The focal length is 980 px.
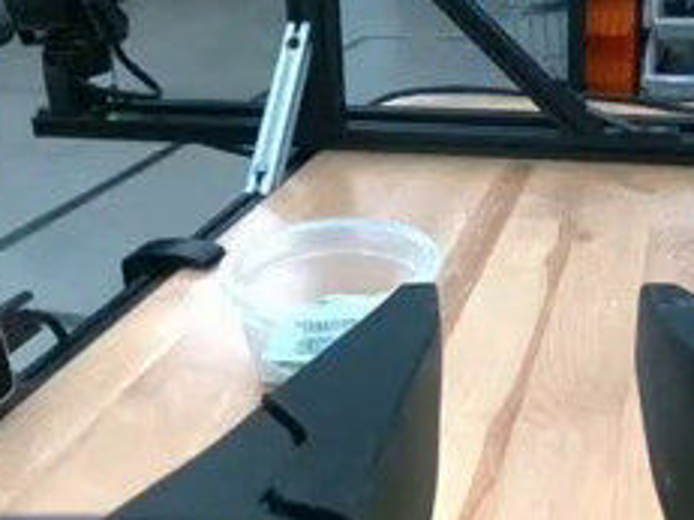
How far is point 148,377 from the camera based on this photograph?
0.499 m

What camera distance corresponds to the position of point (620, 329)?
19.94 inches

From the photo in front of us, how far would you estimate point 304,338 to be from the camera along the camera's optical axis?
1.608 feet

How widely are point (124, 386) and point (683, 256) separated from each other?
332mm

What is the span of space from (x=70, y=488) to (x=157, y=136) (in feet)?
1.699

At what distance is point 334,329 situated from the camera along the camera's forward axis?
0.487 m

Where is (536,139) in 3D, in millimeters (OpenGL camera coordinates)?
(154, 98, -772)

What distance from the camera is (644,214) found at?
0.650 metres

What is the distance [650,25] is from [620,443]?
7.674 ft

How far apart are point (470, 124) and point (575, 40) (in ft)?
7.112

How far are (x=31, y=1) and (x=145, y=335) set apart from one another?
415 millimetres

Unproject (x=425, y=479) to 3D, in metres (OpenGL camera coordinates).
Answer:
(0.008, -0.020, -0.093)

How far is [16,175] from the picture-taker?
361.5cm

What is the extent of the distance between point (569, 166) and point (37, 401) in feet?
1.447

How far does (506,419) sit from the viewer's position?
1.444 feet

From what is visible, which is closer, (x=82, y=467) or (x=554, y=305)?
(x=82, y=467)

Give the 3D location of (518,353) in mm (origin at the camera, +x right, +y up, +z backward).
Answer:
(88, -46, -492)

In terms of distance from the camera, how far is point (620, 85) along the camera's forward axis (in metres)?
2.779

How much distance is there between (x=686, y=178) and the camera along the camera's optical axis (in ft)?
2.344
